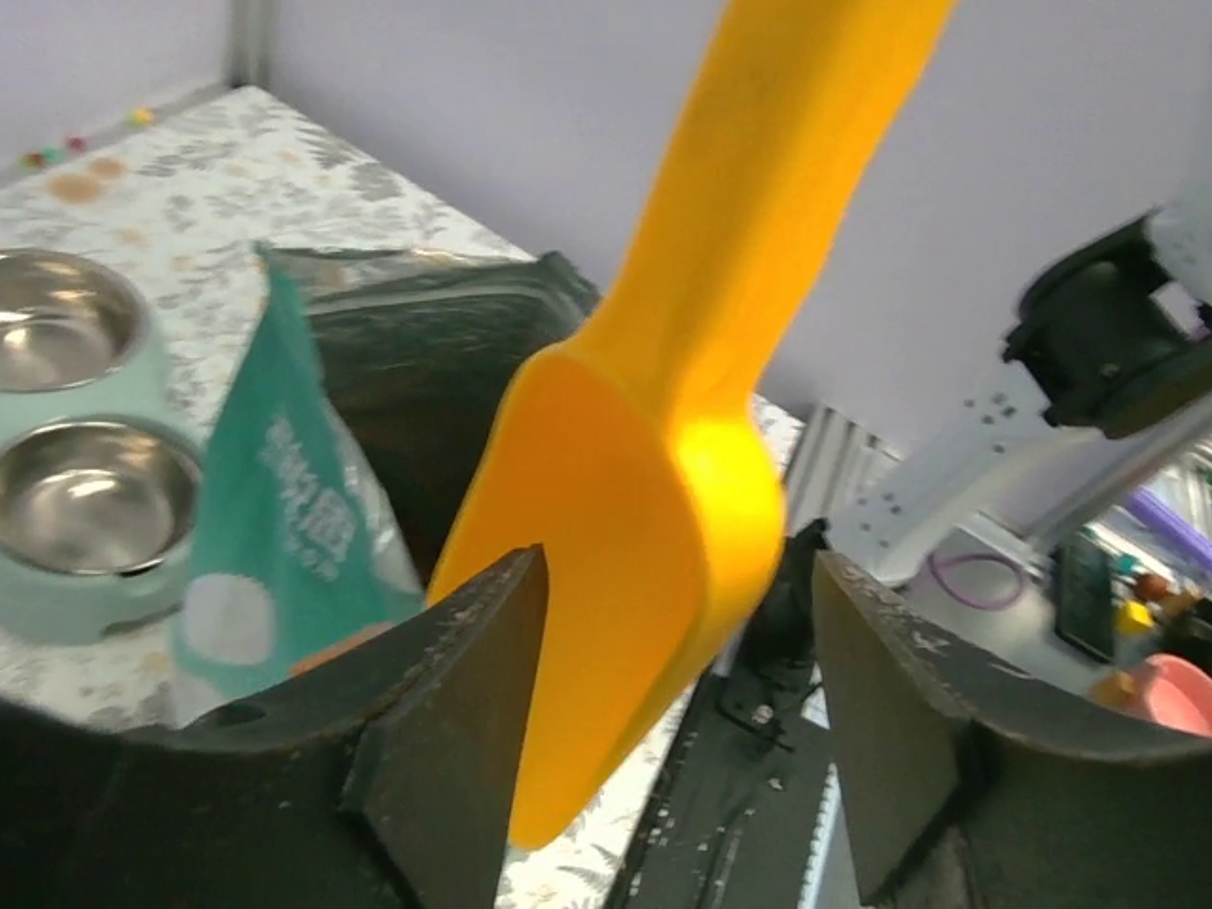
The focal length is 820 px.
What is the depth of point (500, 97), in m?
0.824
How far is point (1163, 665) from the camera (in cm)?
79.5
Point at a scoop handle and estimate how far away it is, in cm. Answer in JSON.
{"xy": [815, 65], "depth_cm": 9.4}
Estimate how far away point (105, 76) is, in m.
0.743
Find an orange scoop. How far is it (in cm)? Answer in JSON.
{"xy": [625, 474], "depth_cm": 13.1}
